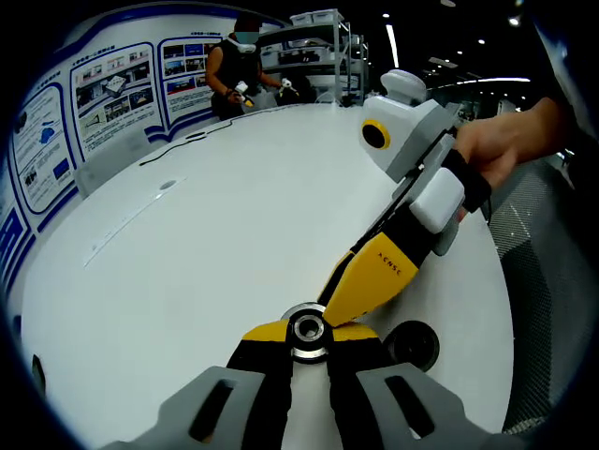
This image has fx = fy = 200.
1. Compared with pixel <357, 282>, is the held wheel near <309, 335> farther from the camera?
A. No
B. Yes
B. Yes
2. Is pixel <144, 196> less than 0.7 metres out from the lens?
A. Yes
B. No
A. Yes
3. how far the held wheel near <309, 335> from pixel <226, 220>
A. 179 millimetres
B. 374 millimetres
A. 179 millimetres
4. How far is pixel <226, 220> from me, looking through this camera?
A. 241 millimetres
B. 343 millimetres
A. 241 millimetres
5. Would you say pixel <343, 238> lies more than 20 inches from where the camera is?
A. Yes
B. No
B. No
